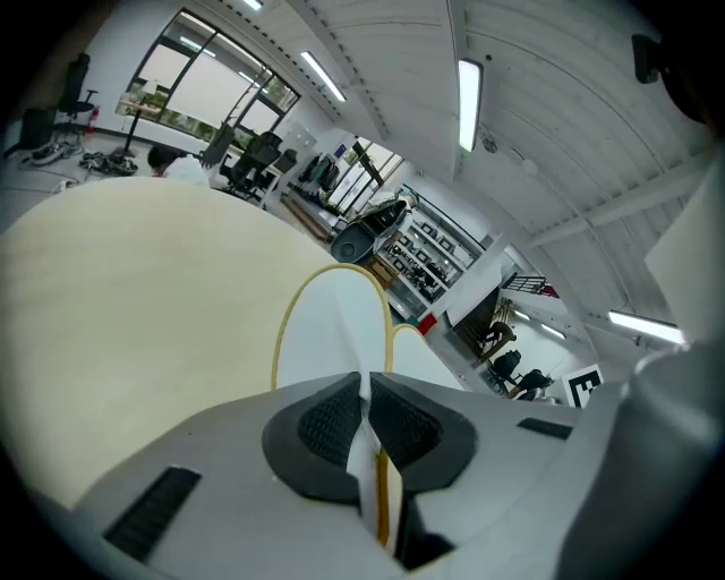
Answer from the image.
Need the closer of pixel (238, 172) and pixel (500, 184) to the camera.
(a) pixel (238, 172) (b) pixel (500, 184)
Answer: a
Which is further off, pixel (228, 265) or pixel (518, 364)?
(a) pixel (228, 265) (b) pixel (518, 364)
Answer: b
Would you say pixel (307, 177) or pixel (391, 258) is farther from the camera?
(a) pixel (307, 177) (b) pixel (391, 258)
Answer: a
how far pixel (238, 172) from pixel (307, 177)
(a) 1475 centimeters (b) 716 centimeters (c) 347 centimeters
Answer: c
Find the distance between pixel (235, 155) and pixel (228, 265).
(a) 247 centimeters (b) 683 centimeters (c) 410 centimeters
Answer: a
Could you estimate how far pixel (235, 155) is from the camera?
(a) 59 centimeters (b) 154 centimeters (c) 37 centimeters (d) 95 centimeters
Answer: b
